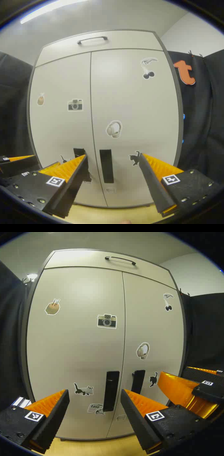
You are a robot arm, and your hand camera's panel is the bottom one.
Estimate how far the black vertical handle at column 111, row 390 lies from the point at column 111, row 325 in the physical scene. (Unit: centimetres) 18.2 centimetres
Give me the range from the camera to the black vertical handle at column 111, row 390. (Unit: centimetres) 22.9 centimetres
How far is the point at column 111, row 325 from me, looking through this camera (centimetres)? 25.5 centimetres
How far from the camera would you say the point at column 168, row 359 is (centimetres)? 29.7 centimetres
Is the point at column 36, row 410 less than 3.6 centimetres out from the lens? no
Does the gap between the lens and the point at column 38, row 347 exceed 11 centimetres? yes
